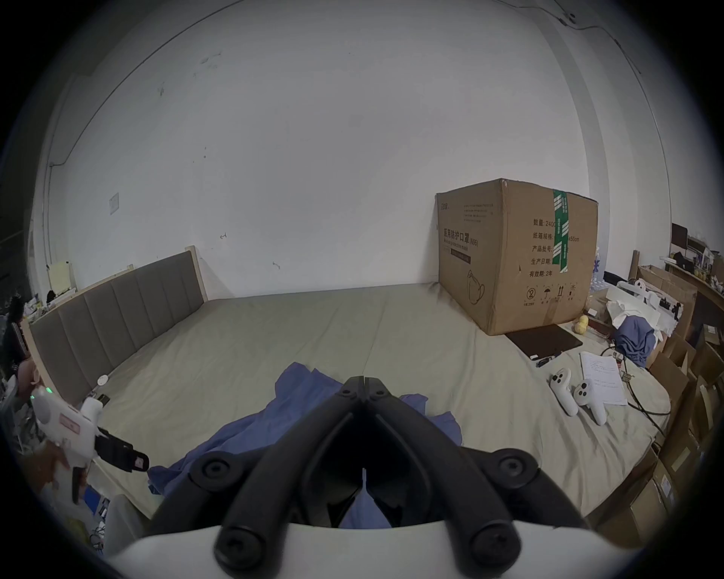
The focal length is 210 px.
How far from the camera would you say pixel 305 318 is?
85.1 centimetres

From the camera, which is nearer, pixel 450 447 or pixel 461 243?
pixel 450 447

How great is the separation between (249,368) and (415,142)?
1224 millimetres

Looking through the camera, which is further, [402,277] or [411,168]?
[402,277]

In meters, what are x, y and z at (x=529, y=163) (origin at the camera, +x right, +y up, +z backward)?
(1.019, 0.765, -0.886)

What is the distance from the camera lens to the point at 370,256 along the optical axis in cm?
114.5

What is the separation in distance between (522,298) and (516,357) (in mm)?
202

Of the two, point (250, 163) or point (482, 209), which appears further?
point (250, 163)

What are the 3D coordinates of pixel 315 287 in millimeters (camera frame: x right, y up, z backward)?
(-260, 17, -1203)

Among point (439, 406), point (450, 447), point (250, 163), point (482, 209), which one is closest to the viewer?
point (450, 447)

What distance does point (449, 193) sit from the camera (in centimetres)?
86.0

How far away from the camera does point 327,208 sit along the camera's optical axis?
3.487 ft

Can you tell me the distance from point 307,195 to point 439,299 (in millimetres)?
847

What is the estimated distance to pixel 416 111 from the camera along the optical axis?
2.795 ft

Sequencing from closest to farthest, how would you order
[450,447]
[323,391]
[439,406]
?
[450,447], [439,406], [323,391]

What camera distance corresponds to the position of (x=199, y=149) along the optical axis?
90.6 centimetres

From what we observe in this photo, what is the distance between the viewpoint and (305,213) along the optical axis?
1072mm

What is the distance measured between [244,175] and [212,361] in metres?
0.993

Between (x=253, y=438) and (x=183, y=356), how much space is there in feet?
1.718

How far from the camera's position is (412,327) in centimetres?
72.6

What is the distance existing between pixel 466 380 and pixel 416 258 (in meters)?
0.801

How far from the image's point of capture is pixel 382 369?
527 mm

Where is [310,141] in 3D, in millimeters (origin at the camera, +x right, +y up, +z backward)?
(-270, 776, -934)
